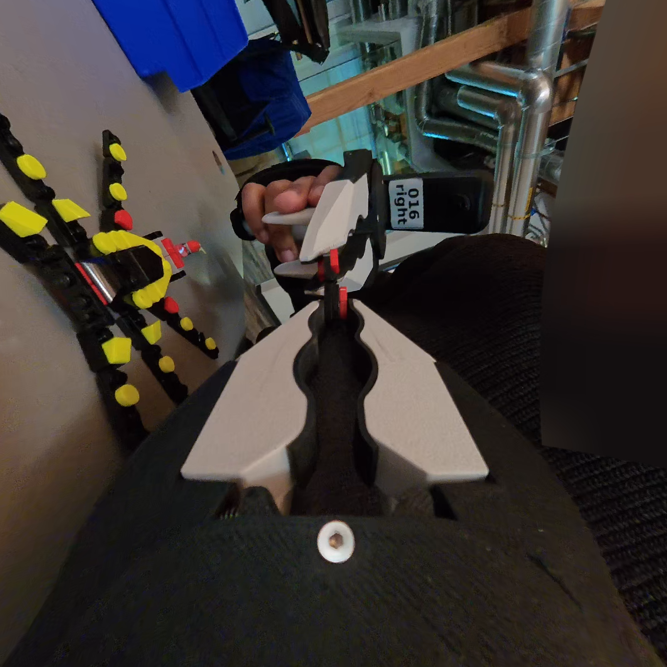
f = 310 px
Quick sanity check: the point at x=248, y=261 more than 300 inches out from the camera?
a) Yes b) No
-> b
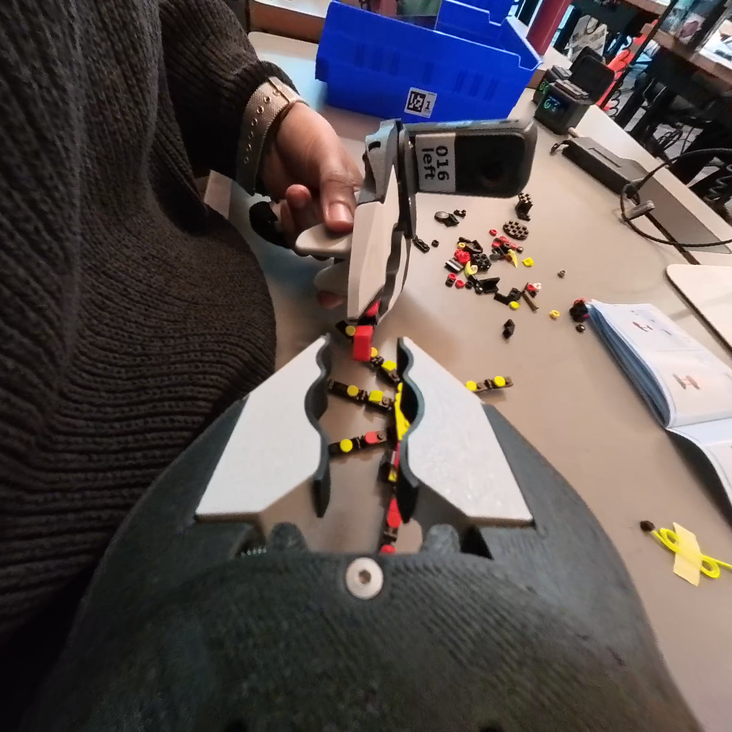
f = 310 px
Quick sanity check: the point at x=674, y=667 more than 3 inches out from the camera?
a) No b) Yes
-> b
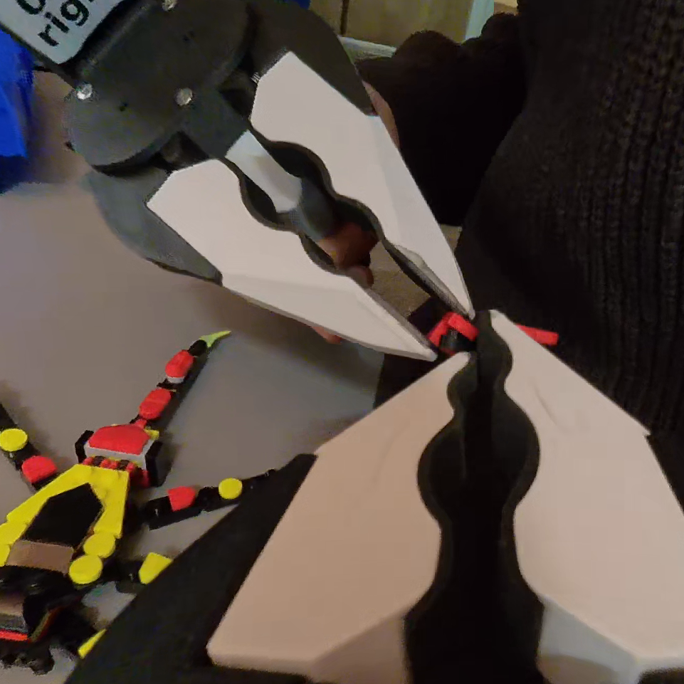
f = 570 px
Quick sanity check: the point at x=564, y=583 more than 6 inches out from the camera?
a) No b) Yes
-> a
